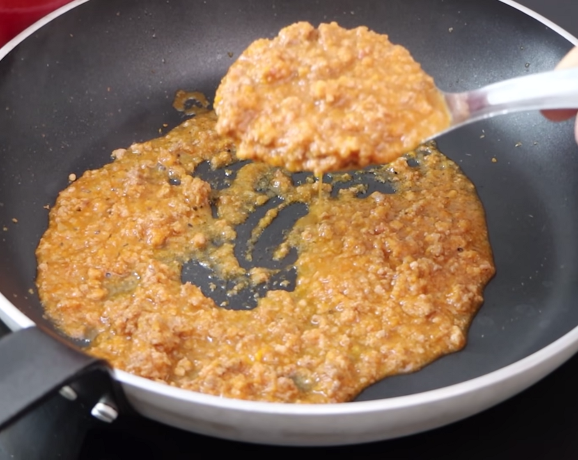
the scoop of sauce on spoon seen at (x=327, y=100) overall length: 8.1 cm
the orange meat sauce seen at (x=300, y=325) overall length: 17.7 cm
